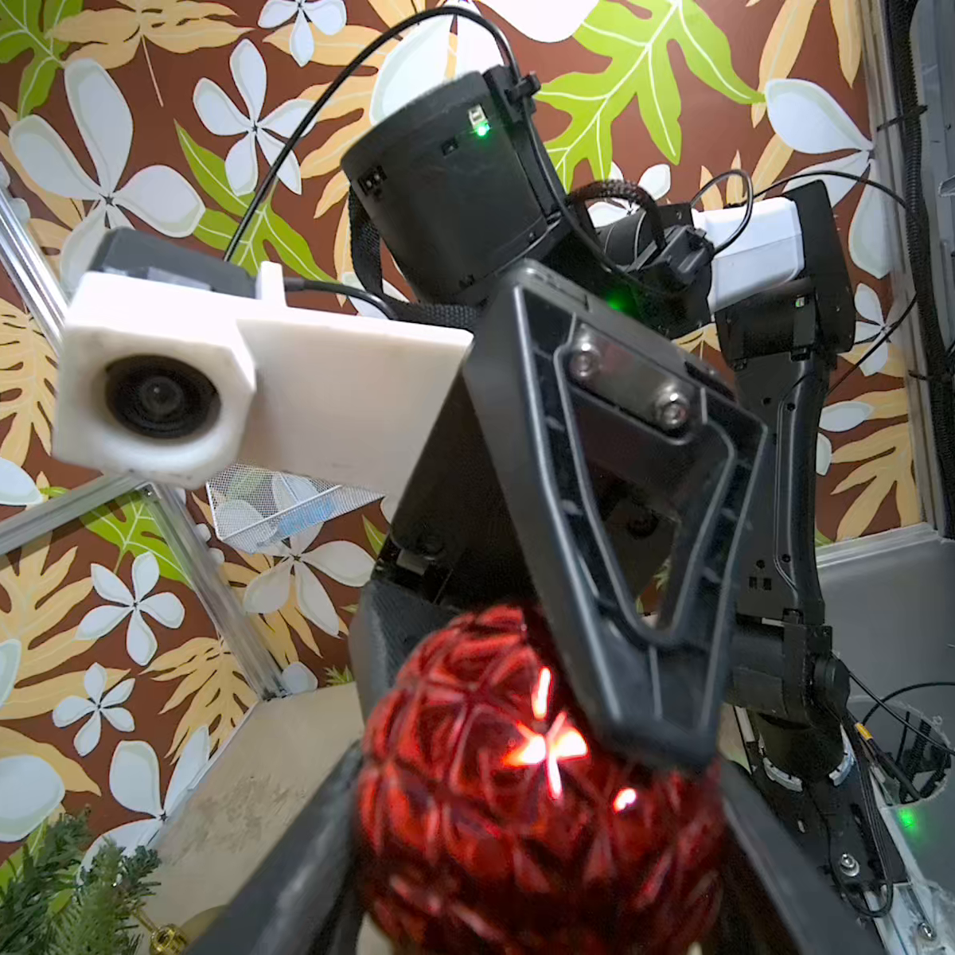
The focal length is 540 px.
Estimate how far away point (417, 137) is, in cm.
16.5
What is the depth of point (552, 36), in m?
0.544
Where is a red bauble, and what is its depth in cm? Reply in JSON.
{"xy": [533, 843], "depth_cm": 5.8}
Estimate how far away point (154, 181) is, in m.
0.659
